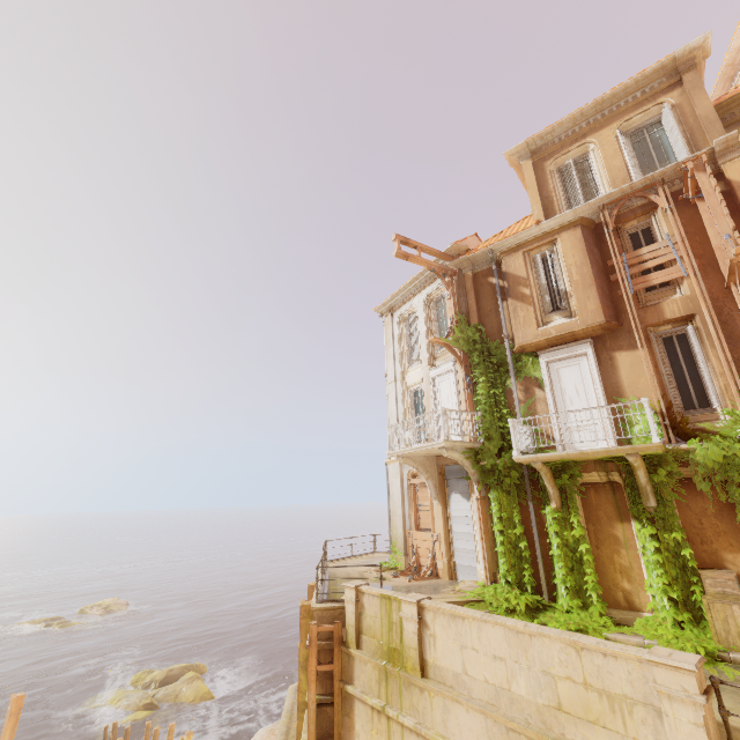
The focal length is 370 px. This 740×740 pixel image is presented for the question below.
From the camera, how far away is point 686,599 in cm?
902

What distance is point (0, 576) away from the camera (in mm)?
71000

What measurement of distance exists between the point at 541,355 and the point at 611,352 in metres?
2.01

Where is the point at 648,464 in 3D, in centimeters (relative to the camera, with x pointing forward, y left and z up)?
(984, -739, -251)

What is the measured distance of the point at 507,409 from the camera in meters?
13.2

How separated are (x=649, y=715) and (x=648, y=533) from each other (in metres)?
5.31

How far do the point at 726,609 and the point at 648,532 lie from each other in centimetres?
192

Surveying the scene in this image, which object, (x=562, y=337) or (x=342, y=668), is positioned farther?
(x=562, y=337)

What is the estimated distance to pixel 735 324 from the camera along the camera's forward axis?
9.97 metres

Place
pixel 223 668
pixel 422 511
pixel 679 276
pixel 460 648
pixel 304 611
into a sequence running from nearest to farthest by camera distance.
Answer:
pixel 460 648 → pixel 679 276 → pixel 304 611 → pixel 422 511 → pixel 223 668

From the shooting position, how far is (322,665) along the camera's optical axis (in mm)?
10227

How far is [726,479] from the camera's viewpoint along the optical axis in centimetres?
905

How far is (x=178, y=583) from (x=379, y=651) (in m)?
64.9

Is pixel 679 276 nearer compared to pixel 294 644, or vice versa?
pixel 679 276

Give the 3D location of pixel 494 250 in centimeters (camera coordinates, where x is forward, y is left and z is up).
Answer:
(1490, -500, 482)

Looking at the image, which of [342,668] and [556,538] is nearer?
[342,668]

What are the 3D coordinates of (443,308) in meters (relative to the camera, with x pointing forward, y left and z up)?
(17.08, -3.39, 2.86)

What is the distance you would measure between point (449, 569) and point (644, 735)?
29.1 feet

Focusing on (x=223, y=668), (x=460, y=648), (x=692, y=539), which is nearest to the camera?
(x=460, y=648)

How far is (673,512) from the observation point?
9648 mm

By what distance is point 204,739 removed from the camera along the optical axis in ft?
64.9

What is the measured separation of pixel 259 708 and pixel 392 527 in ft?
54.3

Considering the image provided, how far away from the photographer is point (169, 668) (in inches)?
976
